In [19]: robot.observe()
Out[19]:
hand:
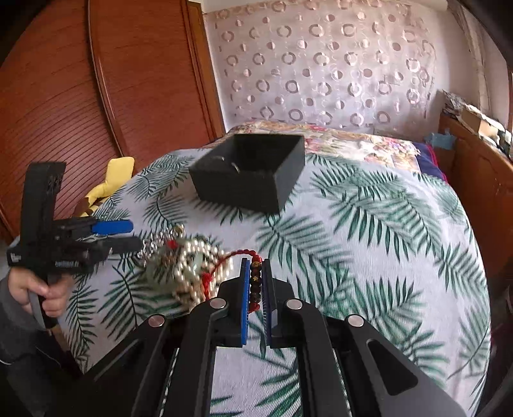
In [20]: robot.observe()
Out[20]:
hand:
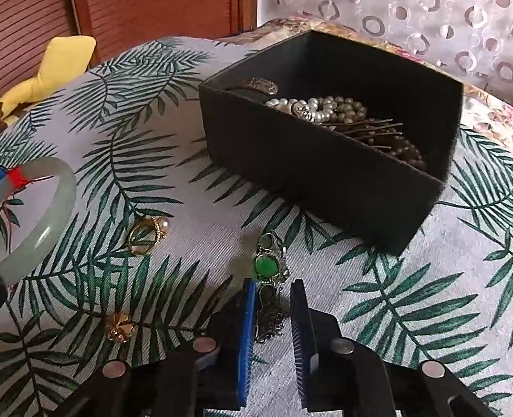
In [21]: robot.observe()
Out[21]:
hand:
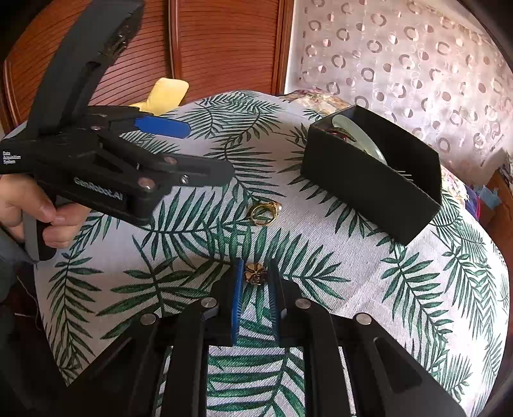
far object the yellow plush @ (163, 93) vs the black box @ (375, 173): the yellow plush
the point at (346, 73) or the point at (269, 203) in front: the point at (269, 203)
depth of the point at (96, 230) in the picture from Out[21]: 14.2 cm
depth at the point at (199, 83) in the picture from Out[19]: 111.0 cm
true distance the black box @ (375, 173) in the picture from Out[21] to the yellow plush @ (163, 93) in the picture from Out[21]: 57.3 cm
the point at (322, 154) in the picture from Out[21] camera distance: 15.7 cm
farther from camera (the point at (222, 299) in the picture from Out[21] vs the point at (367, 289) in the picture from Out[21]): the point at (367, 289) in the picture from Out[21]
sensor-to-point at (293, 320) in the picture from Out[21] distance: 7.5 cm
